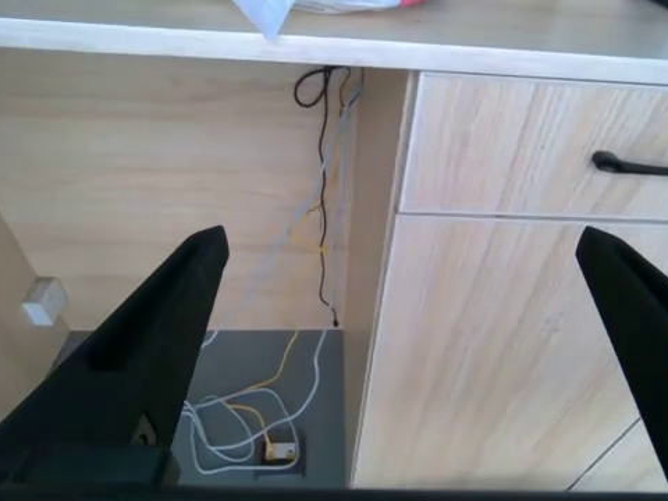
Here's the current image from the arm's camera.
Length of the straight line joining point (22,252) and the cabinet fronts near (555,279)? About 1114 millimeters.
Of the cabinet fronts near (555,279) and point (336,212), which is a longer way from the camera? Point (336,212).
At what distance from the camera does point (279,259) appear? About 1121 millimeters.
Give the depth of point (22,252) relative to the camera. About 1098 millimeters.
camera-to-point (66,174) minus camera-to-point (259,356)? About -250 millimeters.
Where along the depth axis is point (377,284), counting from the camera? About 490 millimeters.
